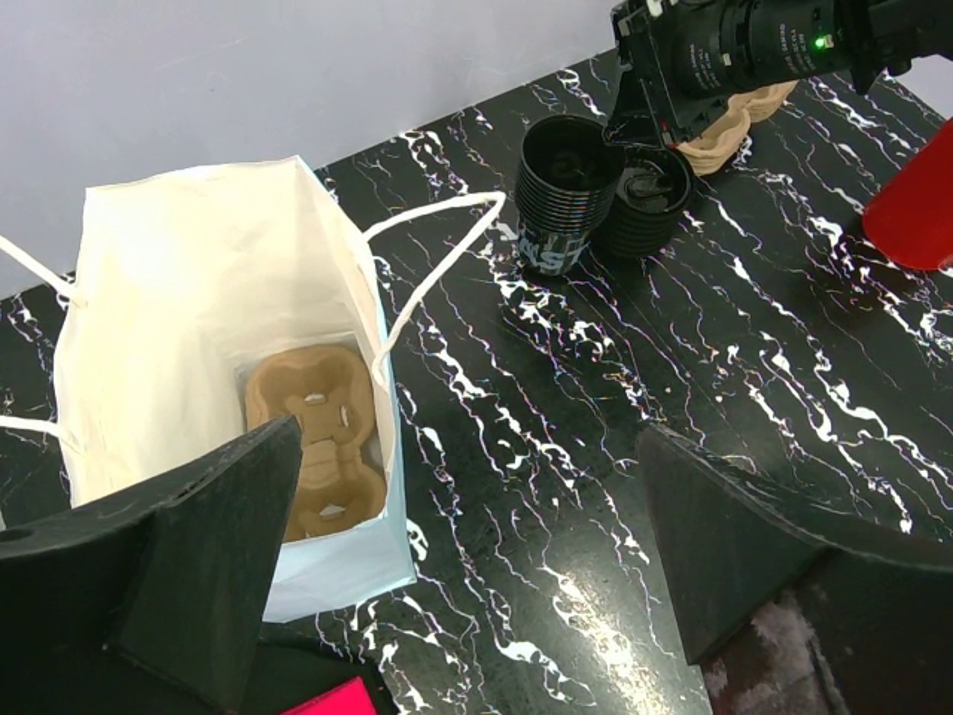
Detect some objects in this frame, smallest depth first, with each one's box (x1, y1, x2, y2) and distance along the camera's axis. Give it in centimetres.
1. white paper bag: [0, 158, 505, 621]; 37.3 cm
2. brown cardboard cup carrier: [246, 346, 387, 542]; 52.7 cm
3. black plastic cup: [515, 116, 625, 276]; 55.4 cm
4. black plastic cup: [593, 147, 697, 259]; 56.1 cm
5. red cup: [862, 121, 953, 271]; 59.1 cm

